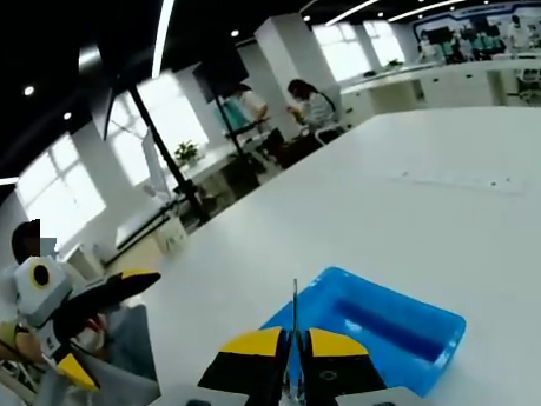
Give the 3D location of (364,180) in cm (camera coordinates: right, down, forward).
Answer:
(21.4, -5.2, 53.8)

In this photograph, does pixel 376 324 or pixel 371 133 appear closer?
pixel 376 324

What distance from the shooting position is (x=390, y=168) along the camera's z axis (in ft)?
1.742

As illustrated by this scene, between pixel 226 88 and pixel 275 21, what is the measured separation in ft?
8.830

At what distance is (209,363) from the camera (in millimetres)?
276

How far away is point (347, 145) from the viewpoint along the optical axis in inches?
32.97

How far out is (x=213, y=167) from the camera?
2.096 metres

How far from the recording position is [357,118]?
10.006 ft

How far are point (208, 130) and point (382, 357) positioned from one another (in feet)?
14.706

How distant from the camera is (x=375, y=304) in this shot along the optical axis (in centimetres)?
22.3

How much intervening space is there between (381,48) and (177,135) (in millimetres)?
5126

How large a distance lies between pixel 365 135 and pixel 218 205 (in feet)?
7.559

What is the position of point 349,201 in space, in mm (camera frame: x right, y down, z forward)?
(160, -3, 487)

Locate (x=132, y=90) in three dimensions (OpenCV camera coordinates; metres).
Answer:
(-0.530, -0.426, 0.768)

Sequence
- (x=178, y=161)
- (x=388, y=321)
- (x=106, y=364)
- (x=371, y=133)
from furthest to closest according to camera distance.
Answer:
(x=178, y=161)
(x=371, y=133)
(x=106, y=364)
(x=388, y=321)

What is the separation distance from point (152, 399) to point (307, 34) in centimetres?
471.8

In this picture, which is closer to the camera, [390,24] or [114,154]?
[114,154]

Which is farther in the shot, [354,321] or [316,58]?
[316,58]

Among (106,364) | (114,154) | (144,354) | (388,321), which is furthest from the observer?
(114,154)

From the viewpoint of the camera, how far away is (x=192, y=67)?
13.032ft

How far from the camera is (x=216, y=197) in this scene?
2.935 m

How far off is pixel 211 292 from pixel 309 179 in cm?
41.8

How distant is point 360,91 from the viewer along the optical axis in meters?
2.772
